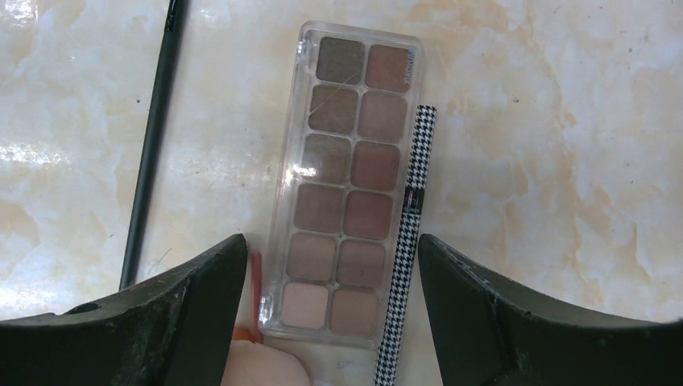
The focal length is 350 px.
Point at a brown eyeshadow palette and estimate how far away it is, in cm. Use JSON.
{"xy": [354, 96], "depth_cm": 15.1}
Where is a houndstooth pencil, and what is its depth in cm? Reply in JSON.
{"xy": [420, 149], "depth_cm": 15.1}
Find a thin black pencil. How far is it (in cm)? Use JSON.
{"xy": [167, 64], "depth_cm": 14.8}
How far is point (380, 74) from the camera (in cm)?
15.1
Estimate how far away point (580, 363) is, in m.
0.053
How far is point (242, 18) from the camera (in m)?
0.151
